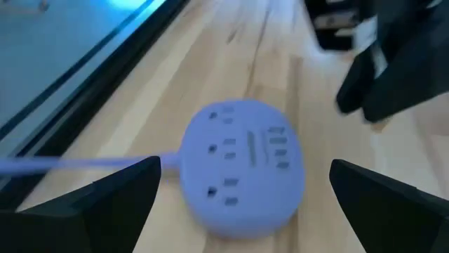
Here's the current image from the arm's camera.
Straight-line range from the fingertips to the power strip at (242, 158): 49 millimetres.
